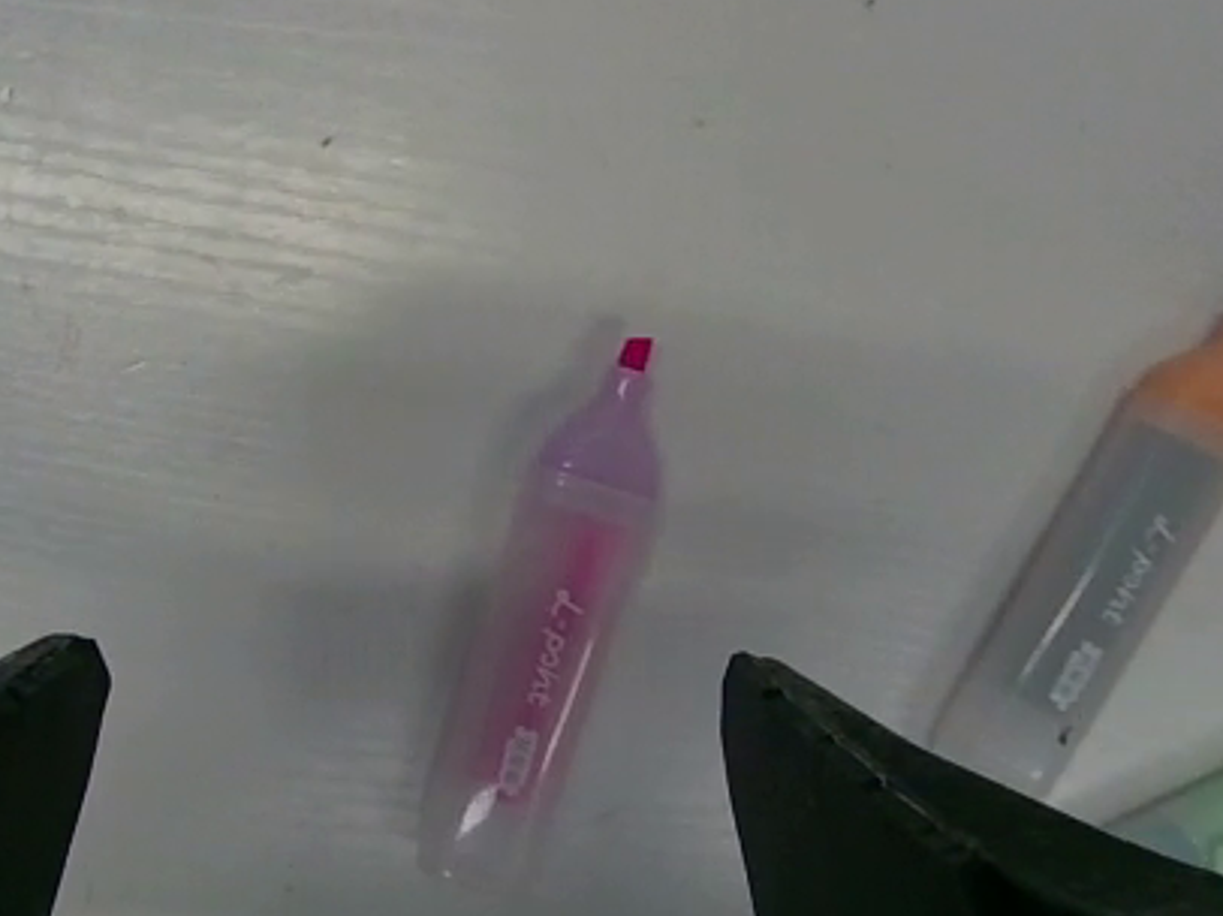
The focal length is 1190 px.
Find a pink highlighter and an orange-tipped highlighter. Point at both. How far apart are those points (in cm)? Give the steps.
Pink highlighter: pixel (576, 552), depth ≈ 21.3 cm
Orange-tipped highlighter: pixel (1170, 456), depth ≈ 20.7 cm
Gap in the image plane ≈ 10.6 cm
Depth gap = 21.3 - 20.7 = 0.6 cm
Distance = √(gap in the image plane² + depth gap²) = √(10.6² + 0.6²) = 10.6 cm
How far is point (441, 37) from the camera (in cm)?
20.0
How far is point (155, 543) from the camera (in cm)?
21.2
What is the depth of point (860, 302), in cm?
21.1
